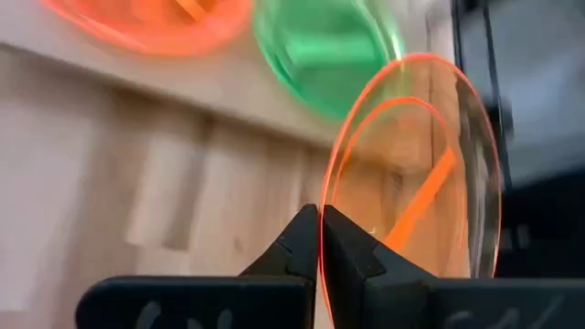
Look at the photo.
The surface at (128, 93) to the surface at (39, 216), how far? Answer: ~10.7 centimeters.
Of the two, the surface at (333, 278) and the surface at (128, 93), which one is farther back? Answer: The surface at (128, 93).
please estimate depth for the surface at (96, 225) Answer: ~20.9 centimeters.
